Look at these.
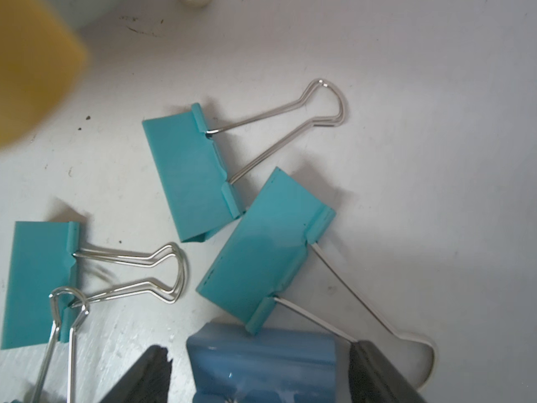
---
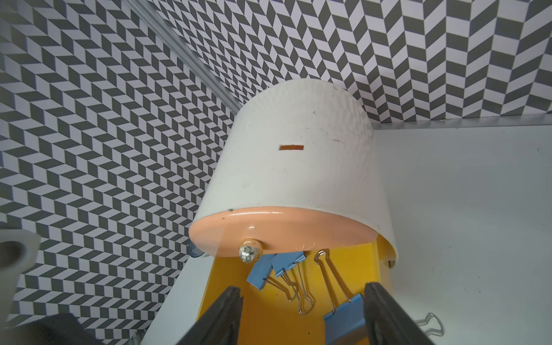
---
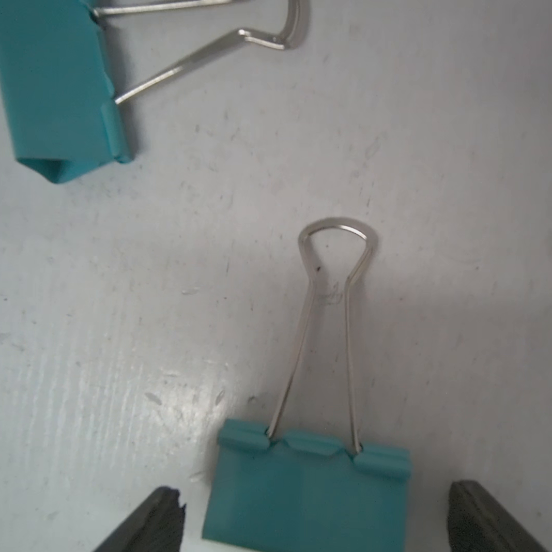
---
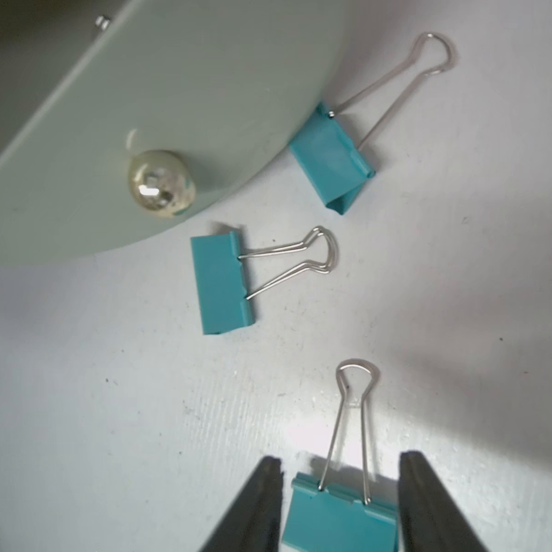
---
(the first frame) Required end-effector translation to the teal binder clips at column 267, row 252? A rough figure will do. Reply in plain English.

The move is 1 cm right, 3 cm up and 2 cm forward.

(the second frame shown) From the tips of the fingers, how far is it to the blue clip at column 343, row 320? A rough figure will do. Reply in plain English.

Approximately 13 cm.

